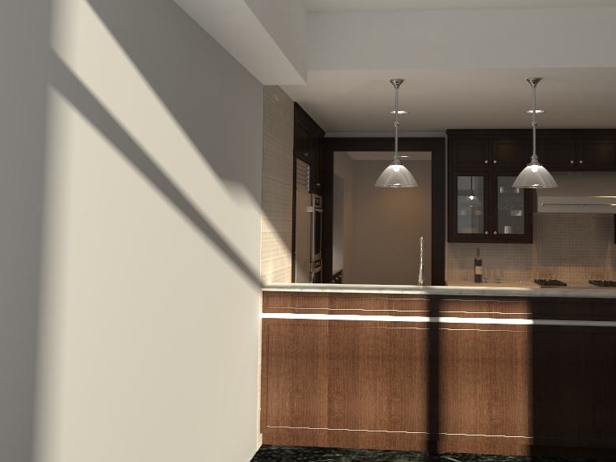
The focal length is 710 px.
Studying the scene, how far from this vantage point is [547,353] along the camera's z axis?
4.73m

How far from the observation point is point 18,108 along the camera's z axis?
6.21 ft

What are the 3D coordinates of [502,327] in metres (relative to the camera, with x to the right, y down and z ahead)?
(1.30, 0.64, 4.77)

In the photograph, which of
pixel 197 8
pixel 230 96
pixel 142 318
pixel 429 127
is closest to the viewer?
pixel 142 318

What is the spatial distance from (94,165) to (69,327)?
1.71 feet

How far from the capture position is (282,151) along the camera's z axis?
564 centimetres

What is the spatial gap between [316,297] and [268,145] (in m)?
1.13

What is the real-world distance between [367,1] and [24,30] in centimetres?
306

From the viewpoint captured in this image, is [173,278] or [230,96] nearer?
[173,278]

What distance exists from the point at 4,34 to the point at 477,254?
6.48 m

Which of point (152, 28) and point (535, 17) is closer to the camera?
point (152, 28)

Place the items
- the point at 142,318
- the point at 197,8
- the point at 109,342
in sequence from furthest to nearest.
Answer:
1. the point at 197,8
2. the point at 142,318
3. the point at 109,342

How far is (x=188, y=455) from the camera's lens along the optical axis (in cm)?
345

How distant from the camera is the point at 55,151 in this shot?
6.88 feet

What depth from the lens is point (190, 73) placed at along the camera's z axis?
10.8ft

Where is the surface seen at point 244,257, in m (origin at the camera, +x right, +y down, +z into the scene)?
(-0.39, 0.16, 4.46)

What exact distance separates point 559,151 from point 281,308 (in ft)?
13.6

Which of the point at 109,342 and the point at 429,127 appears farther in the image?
the point at 429,127

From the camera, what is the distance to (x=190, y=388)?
136 inches

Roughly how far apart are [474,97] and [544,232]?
8.86 feet

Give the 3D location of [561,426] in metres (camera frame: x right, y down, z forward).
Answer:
(1.67, 1.28, 4.73)

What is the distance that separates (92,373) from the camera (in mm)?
2396

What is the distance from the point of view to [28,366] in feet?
6.58
